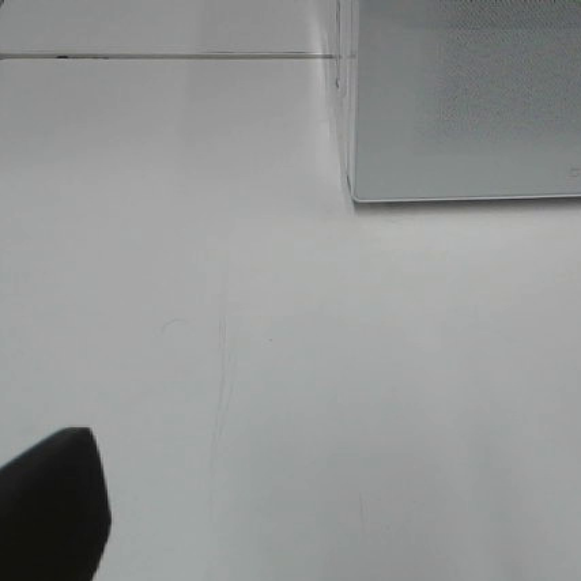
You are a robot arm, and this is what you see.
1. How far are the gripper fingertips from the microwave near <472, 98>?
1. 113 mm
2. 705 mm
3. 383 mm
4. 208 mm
3
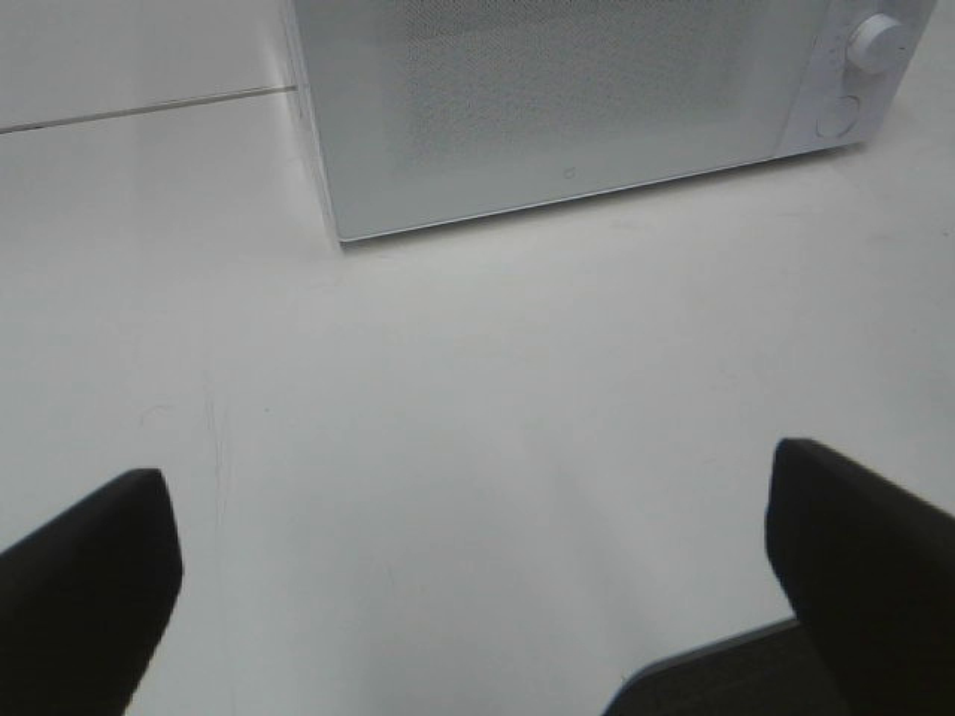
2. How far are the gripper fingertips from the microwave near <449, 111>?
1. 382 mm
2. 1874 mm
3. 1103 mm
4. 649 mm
1
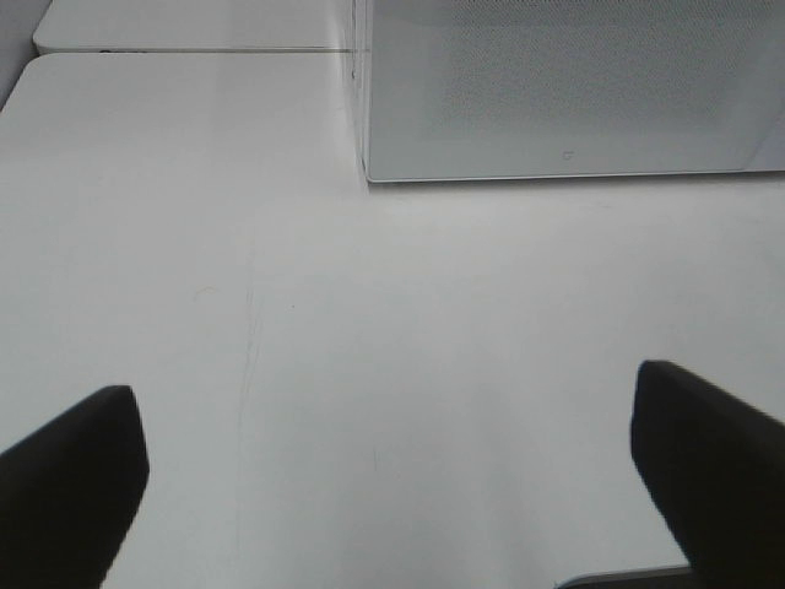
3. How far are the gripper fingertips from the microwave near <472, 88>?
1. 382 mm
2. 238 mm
1
